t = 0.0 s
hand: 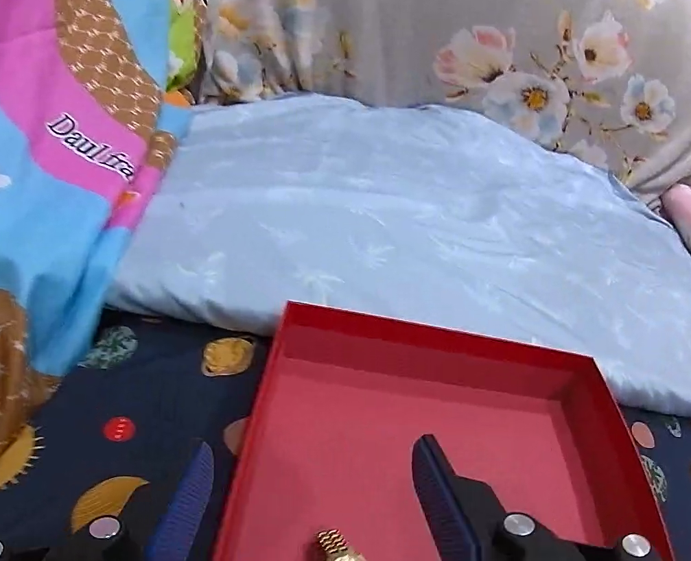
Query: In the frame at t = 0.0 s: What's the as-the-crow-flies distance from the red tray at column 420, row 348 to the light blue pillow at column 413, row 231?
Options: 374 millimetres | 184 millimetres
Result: 184 millimetres
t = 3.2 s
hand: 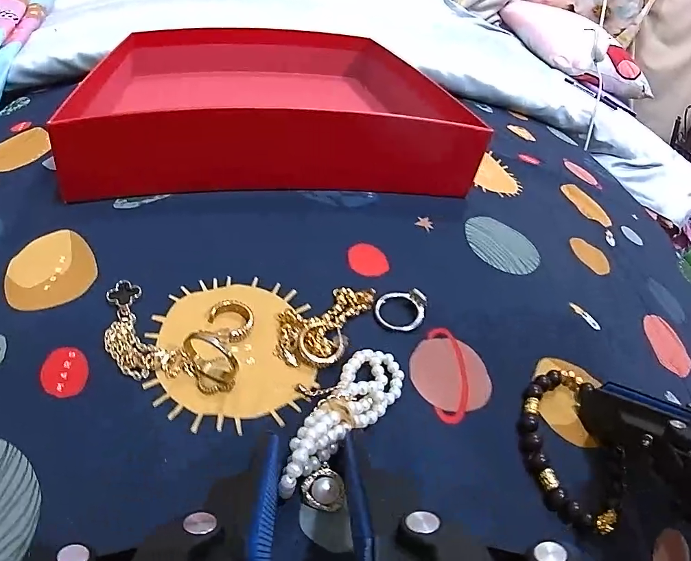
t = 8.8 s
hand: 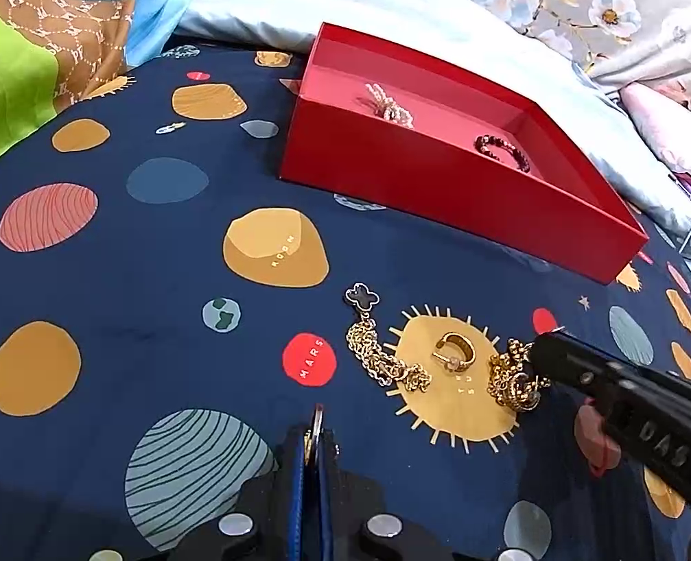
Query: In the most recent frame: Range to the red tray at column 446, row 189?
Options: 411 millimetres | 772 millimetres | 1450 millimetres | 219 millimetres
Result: 219 millimetres
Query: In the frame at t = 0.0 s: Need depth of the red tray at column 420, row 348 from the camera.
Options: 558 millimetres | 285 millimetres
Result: 285 millimetres
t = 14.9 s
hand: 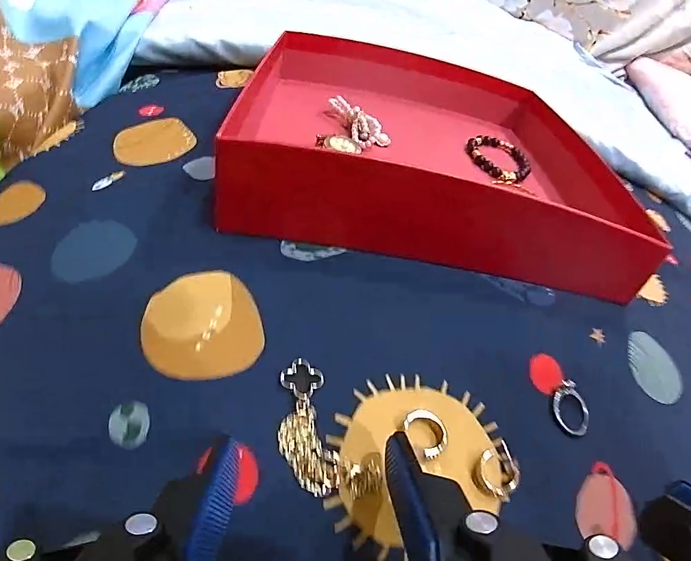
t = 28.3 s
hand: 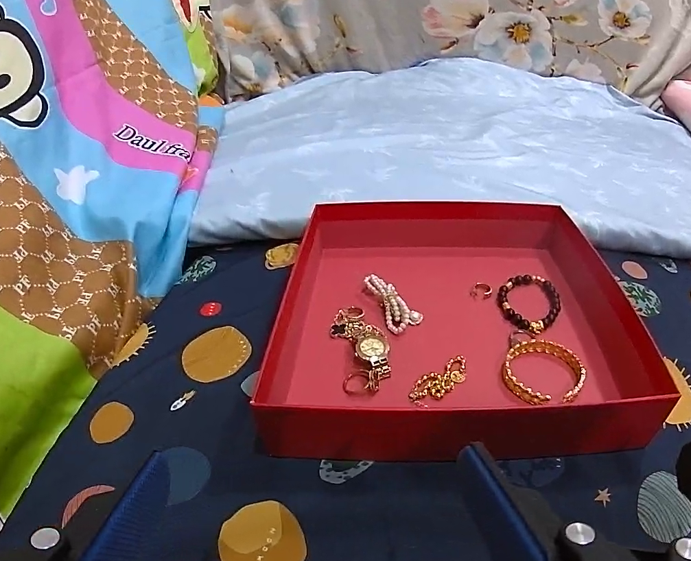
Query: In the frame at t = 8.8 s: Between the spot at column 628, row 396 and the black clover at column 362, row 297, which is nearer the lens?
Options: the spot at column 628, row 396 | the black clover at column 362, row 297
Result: the spot at column 628, row 396
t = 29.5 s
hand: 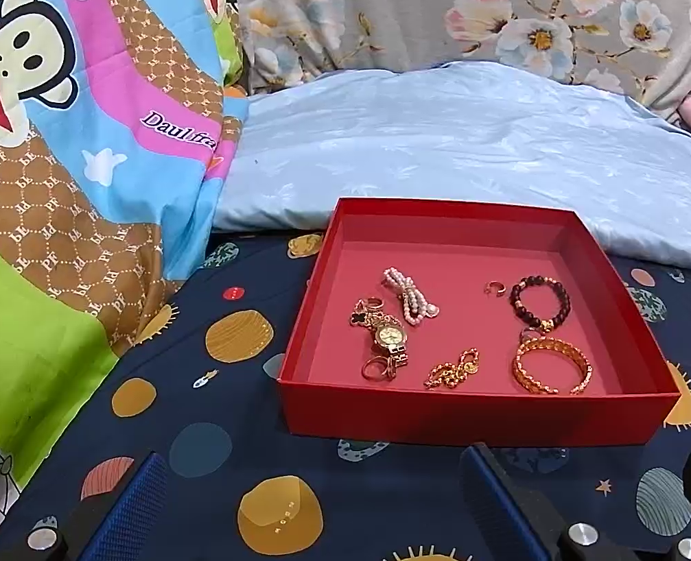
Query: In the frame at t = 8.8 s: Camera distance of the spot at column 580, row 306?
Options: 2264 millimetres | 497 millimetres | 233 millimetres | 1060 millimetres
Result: 233 millimetres
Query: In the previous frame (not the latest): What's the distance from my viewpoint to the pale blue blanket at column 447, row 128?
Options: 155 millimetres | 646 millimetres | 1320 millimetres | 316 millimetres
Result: 646 millimetres
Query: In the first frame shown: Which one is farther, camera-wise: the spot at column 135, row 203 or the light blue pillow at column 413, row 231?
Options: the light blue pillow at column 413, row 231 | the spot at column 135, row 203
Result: the light blue pillow at column 413, row 231
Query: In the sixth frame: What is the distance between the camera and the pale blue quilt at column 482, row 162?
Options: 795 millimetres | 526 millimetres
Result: 526 millimetres
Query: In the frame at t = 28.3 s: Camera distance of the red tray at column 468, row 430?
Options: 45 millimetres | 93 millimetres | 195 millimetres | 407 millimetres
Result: 195 millimetres
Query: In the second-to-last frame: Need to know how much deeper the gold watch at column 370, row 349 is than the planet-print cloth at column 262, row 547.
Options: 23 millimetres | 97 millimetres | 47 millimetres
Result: 97 millimetres
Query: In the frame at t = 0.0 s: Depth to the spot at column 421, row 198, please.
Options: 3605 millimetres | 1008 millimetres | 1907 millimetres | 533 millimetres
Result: 533 millimetres
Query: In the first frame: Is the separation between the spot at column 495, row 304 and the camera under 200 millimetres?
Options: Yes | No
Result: No
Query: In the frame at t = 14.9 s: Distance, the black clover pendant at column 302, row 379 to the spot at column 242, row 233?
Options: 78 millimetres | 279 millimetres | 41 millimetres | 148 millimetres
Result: 78 millimetres
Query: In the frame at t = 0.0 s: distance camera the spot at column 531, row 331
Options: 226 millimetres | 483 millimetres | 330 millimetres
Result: 330 millimetres
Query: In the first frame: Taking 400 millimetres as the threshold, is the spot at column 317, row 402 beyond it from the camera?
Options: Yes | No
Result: No
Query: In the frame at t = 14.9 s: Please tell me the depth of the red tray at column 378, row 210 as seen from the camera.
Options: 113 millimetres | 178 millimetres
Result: 178 millimetres
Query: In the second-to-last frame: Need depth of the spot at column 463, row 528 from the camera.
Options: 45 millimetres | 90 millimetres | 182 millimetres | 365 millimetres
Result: 182 millimetres
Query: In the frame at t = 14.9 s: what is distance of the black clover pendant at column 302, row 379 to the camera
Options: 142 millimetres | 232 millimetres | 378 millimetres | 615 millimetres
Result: 142 millimetres
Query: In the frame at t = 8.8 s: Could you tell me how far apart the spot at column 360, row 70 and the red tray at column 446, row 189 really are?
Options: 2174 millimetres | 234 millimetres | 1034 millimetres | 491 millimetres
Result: 234 millimetres
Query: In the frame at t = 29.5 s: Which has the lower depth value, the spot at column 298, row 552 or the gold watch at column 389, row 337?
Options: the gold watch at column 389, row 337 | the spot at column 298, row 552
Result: the spot at column 298, row 552
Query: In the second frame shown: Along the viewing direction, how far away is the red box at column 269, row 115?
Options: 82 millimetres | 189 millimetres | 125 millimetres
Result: 189 millimetres
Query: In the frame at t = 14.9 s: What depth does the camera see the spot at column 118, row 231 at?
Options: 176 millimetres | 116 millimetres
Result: 176 millimetres
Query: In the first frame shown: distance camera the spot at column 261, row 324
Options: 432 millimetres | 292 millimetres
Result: 292 millimetres
